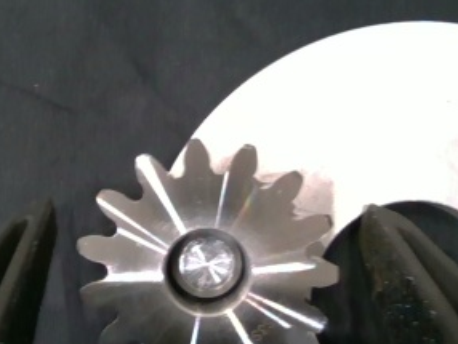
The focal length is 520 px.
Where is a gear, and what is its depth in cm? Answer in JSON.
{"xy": [208, 256], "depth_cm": 11.0}
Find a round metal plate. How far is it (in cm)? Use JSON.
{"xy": [362, 114], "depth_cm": 12.9}
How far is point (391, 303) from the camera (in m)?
0.105
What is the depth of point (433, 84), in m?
0.129
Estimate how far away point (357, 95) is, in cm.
12.9
